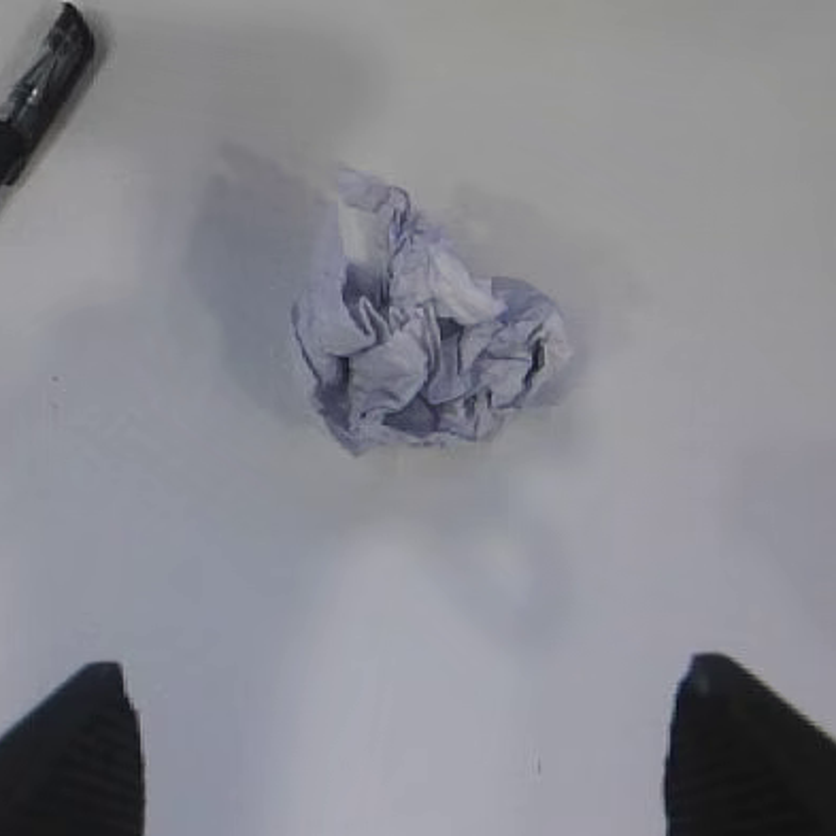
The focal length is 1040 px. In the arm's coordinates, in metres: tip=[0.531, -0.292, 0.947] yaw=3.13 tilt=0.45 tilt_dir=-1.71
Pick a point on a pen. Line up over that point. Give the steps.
Pen: at (39, 94)
Spot straight below the gripper: (353, 575)
Offset right in the image: about -0.084 m
Offset up in the image: about 0.129 m
Image right, in the arm's axes = (cos(yaw), sin(yaw)) = (cos(3.13), sin(3.13)) = (-1.000, 0.012)
Image up, in the arm's axes = (-sin(yaw), cos(yaw)) = (-0.012, -1.000)
Move = offset right * image right + offset up * image up = -0.084 * (-1.000, 0.012) + 0.129 * (-0.012, -1.000) = (0.082, -0.130) m
New position = tip + move = (0.531, -0.292) + (0.082, -0.130) = (0.613, -0.422) m
Distance to move = sqrt(0.082^2 + (-0.130)^2) = 0.154 m
Lined up before the move (within 0.02 m)? 0.154 >= 0.02, so no
